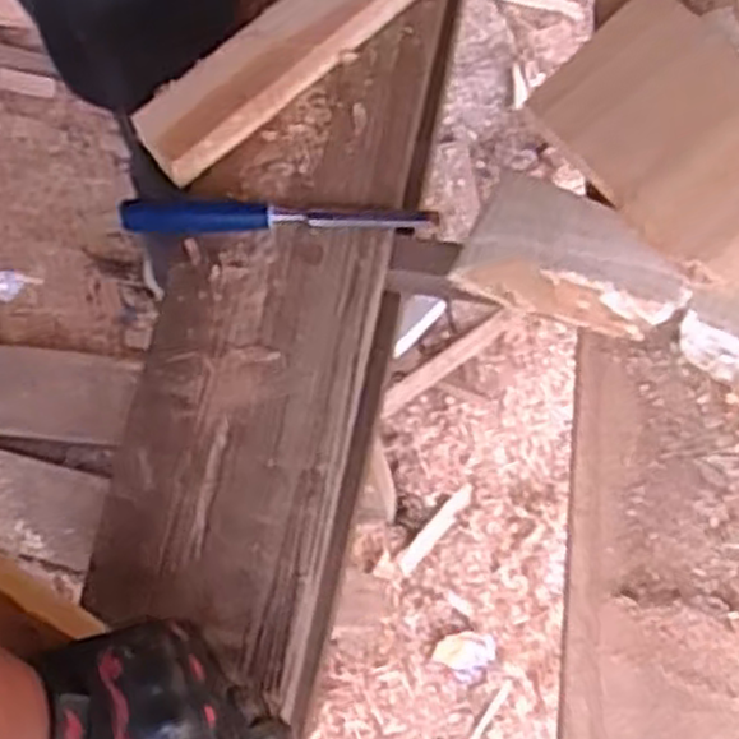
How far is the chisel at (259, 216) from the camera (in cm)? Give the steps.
Opposite edges: (118, 216), (438, 216)
Real size ≈ 22.9 cm
Size in pixels = 438 - 118 = 320 px
Focal length ≈ 1010 px
Depth = focal length * real size / size in pixels = 1010 * 22.9 / 320 = 72.3 cm
